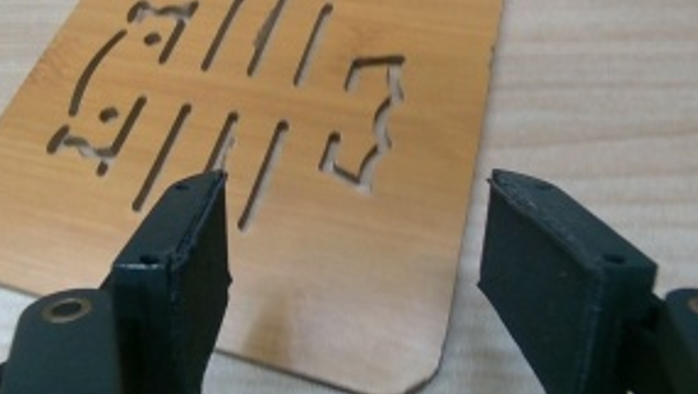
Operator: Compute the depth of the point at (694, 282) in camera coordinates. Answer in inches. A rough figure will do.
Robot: 5 inches
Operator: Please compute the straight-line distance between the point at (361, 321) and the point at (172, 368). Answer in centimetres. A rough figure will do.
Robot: 6 centimetres
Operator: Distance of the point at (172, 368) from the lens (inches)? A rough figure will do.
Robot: 3 inches
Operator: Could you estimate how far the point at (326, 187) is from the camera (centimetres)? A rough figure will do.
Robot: 14 centimetres
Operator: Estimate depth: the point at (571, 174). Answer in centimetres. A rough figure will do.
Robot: 14 centimetres
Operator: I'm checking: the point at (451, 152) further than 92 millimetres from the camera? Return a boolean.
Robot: true
